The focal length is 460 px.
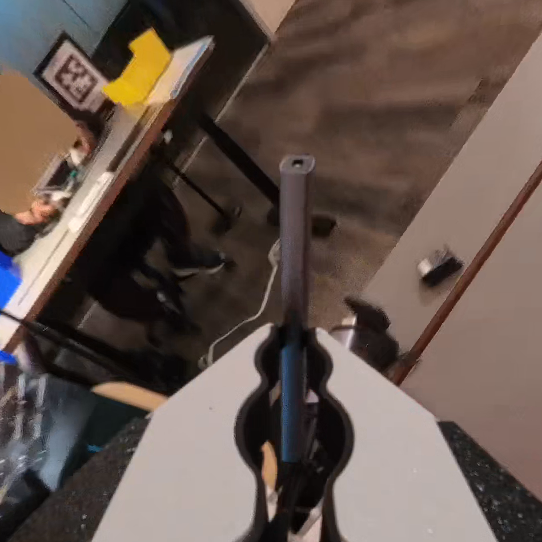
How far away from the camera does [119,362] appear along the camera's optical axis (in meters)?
2.091

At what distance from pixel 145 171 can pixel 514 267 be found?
1378 mm

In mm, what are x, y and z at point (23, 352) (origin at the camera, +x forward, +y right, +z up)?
(1743, -920, -320)

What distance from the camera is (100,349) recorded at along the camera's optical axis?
80.48 inches

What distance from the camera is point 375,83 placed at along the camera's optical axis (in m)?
2.698

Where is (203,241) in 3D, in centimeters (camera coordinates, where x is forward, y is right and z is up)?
(312.0, -42.4, 14.9)

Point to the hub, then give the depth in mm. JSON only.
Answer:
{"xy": [292, 281], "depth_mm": 135}

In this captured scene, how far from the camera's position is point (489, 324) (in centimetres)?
60.1

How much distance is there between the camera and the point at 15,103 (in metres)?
1.456

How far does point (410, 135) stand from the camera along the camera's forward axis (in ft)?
7.283

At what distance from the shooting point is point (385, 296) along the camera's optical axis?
2.511ft

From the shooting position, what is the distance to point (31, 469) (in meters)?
0.384
